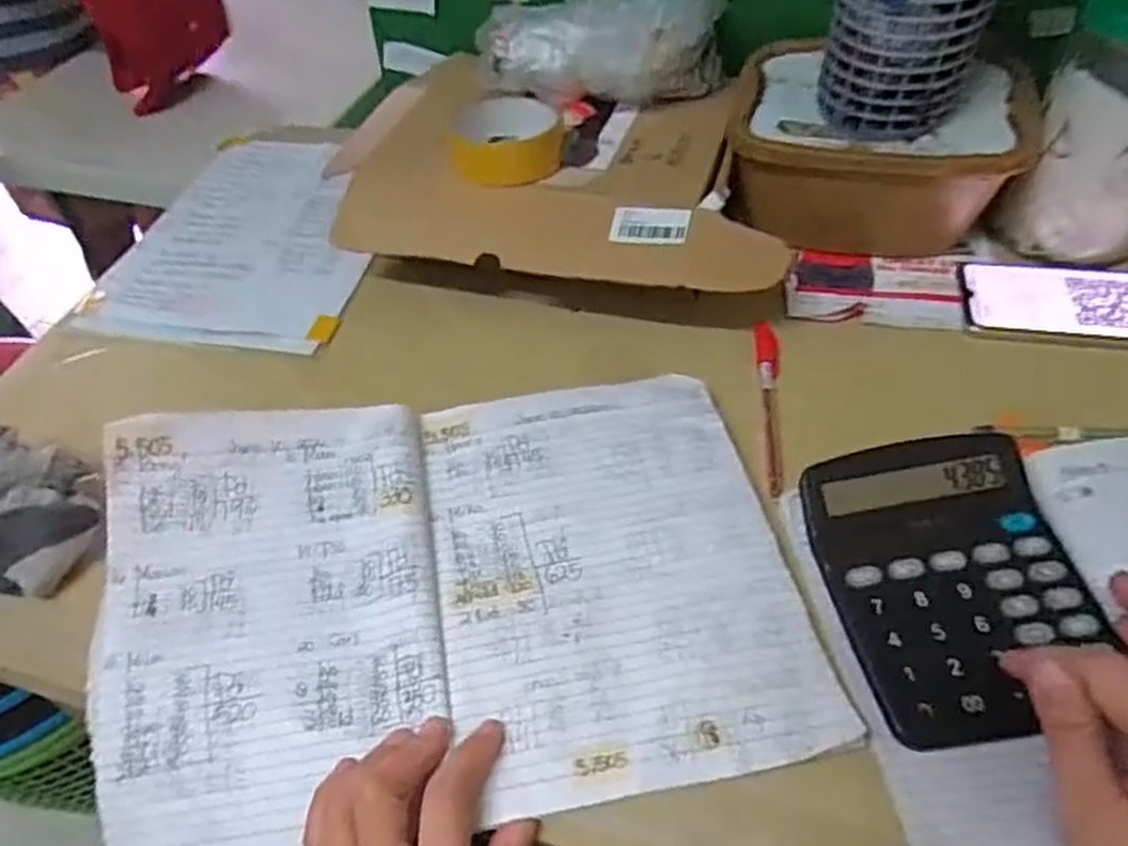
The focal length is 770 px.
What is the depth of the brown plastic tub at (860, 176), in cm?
56.5
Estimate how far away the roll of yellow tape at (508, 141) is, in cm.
55.6
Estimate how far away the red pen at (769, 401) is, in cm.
48.9
